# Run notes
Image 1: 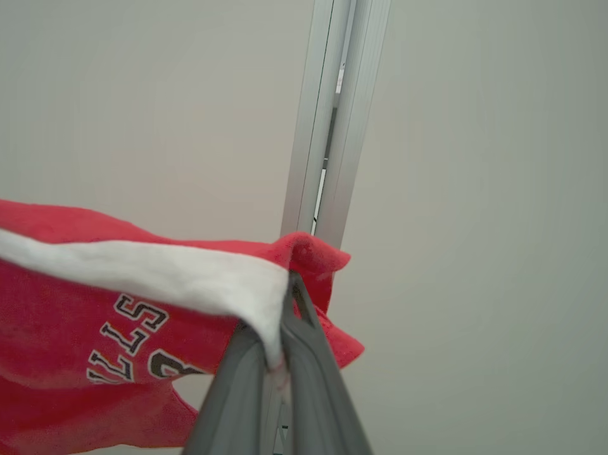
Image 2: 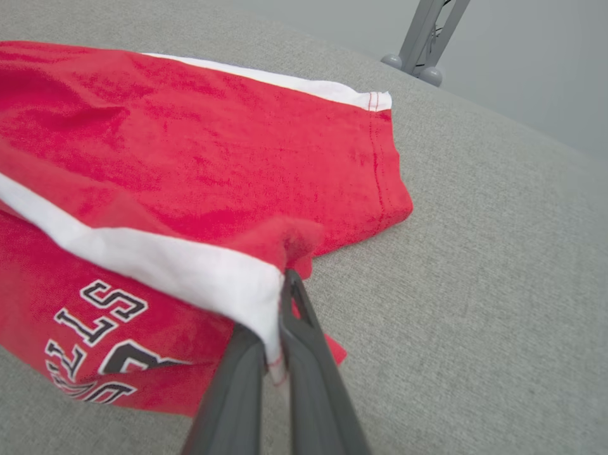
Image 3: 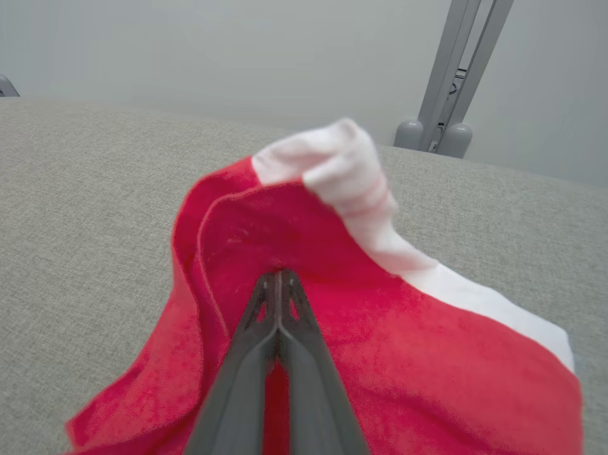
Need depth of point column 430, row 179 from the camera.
approximately 0.241 m
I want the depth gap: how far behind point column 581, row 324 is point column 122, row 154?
approximately 0.095 m
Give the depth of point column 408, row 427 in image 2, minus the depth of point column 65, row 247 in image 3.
-0.039 m
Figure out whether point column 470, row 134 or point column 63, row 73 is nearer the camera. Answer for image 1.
point column 470, row 134
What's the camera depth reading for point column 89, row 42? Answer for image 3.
approximately 0.586 m
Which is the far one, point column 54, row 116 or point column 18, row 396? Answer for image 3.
point column 54, row 116
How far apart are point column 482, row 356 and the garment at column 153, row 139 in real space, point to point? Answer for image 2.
approximately 0.228 m
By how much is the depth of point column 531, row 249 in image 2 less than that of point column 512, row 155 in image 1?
0.122 m
